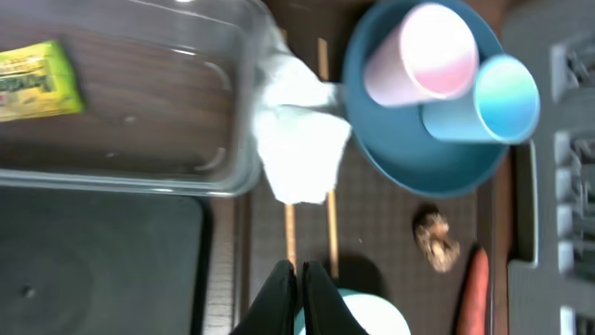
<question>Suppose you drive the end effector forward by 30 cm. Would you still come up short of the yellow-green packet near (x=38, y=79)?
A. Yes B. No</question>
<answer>B</answer>
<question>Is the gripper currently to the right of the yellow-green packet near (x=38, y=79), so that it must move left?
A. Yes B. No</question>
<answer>A</answer>
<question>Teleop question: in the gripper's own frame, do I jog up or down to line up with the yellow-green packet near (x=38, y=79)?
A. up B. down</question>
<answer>A</answer>
